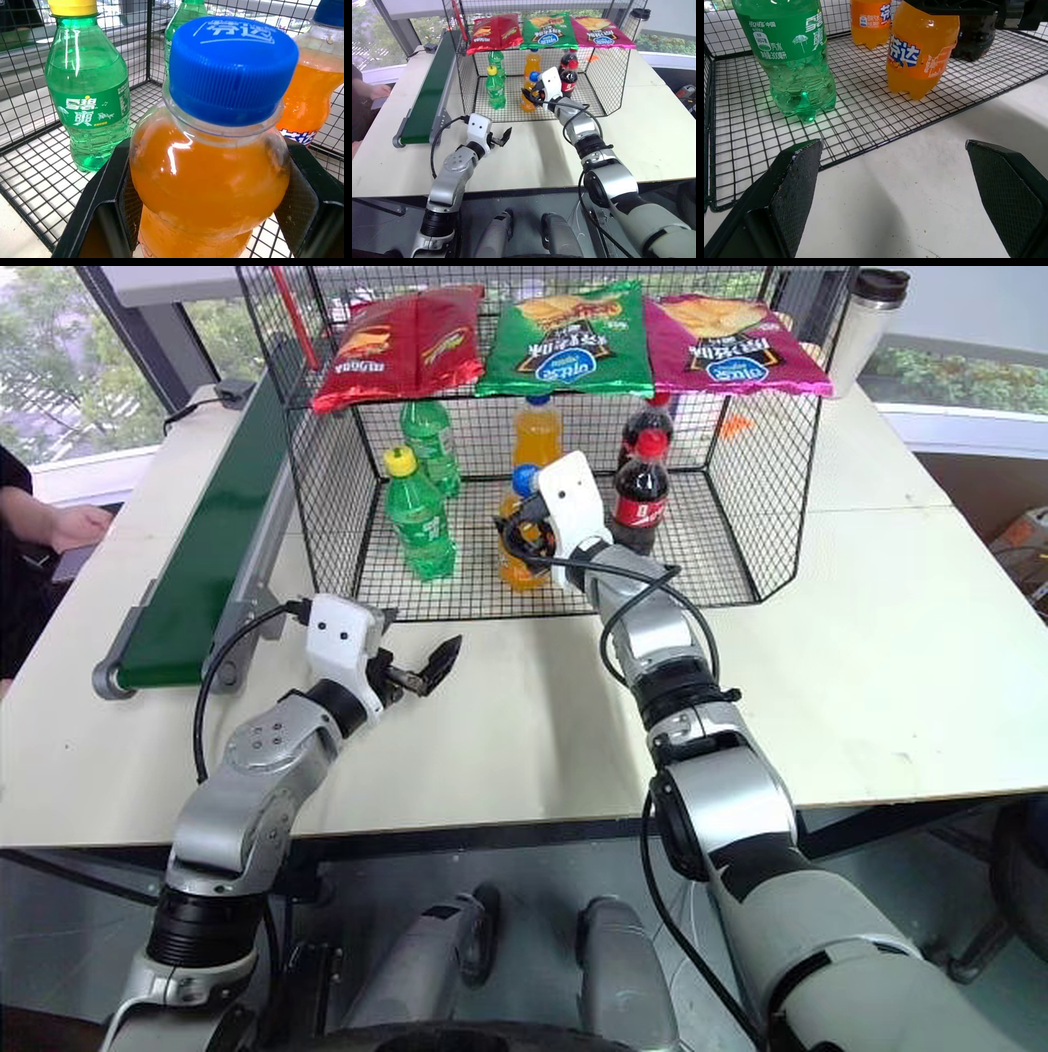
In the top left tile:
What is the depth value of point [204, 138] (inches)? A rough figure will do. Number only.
2
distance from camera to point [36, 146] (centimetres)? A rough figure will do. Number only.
24
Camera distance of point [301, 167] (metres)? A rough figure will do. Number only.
0.07
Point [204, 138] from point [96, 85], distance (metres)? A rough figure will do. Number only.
0.12
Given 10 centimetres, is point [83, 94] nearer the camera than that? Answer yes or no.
No.
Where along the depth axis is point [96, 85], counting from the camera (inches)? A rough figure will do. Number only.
6
